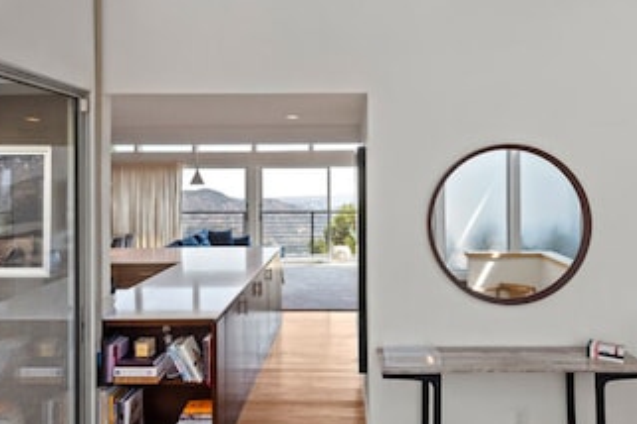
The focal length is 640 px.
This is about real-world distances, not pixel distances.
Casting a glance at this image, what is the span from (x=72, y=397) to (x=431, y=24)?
286 centimetres

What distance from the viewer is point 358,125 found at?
199 inches

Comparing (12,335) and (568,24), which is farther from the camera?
(568,24)

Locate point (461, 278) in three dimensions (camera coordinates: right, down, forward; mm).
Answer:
(816, 373, 3598)

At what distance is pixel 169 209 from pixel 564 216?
857 cm

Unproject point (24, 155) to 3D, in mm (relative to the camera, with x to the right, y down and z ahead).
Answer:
(-1364, -270, 3029)

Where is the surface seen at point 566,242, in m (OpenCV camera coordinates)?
(1.41, 0.17, 3.56)

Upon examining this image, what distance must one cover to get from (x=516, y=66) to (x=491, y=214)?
0.86 m

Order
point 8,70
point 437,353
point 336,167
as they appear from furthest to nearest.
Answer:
point 336,167 → point 437,353 → point 8,70

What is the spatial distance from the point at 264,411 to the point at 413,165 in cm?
208

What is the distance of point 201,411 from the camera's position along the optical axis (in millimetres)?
3849

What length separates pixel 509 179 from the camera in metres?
3.56

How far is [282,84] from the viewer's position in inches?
143

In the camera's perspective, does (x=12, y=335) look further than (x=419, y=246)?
No

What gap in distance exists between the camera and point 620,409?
358cm

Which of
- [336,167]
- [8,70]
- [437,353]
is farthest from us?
[336,167]

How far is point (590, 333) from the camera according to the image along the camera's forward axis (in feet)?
11.6

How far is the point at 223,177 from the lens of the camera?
11.3m

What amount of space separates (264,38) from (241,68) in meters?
0.22

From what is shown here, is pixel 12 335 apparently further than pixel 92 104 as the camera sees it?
No

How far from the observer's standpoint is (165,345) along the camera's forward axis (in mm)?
3844

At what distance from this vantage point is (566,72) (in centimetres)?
349

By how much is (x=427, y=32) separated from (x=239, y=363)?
254 cm
